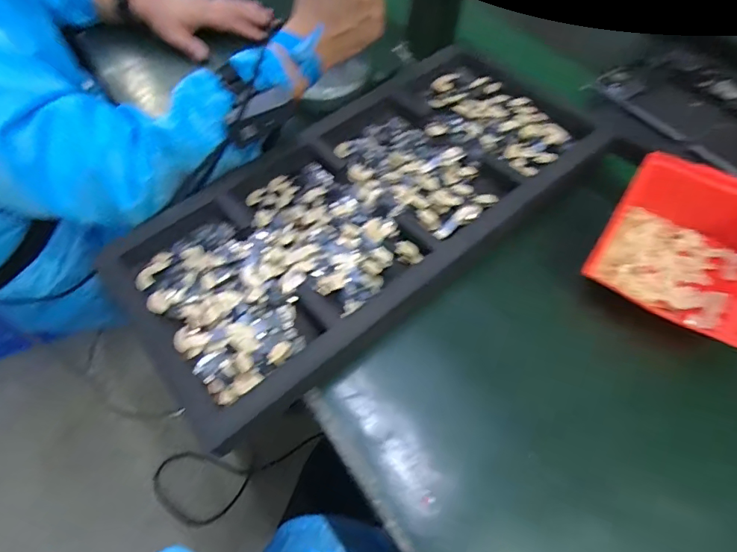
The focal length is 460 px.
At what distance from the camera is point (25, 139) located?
359 millimetres

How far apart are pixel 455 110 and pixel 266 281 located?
0.29 m

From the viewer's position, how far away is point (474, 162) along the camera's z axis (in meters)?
0.47

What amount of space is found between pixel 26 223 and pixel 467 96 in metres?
0.54

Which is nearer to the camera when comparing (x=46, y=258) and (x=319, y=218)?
(x=319, y=218)

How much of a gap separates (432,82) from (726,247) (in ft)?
1.11

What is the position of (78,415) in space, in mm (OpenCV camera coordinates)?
(-719, 346, 1102)

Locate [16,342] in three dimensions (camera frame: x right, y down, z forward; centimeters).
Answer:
(-91.8, 17.2, 115.1)

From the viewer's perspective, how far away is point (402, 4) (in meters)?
0.55

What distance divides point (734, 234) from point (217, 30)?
66.0 cm

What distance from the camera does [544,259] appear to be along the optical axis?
1.427 feet

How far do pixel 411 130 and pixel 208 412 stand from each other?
35.4 centimetres

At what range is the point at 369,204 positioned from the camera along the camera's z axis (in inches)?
17.83

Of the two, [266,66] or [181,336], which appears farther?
[266,66]

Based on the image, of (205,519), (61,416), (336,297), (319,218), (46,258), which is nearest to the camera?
(336,297)

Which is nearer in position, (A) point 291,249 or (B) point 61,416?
(A) point 291,249

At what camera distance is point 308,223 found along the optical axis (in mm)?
434

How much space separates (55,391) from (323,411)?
1.09m

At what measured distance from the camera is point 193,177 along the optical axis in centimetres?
43.8

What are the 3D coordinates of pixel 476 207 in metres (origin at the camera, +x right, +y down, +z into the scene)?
(0.103, -0.067, 0.448)

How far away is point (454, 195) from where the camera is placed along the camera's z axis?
1.503 ft

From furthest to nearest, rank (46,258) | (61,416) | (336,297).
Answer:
(61,416), (46,258), (336,297)

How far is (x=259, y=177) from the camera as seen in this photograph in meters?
0.47
